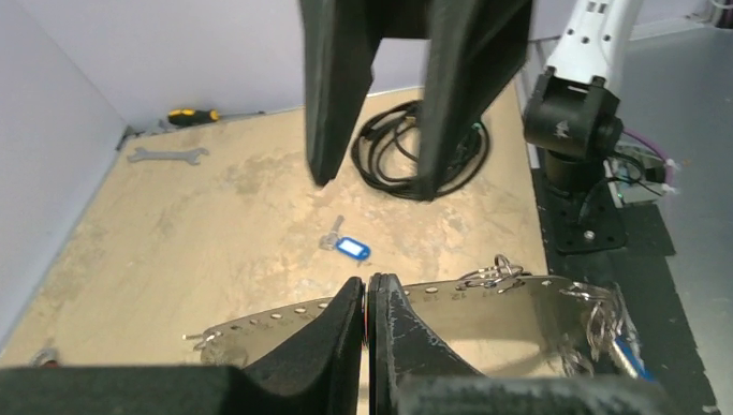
d(pixel (239, 151), pixel (471, 95)) (meters):
0.683
d(pixel (534, 78), pixel (404, 183)) (meters):
0.267
pixel (405, 195) depth (from camera) (meters):
0.593
nearest pick (pixel (404, 183), pixel (74, 30)):
pixel (404, 183)
true distance pixel (405, 195) to pixel (74, 30) (meters):
0.631
pixel (326, 24) distance to camera (meters):
0.125
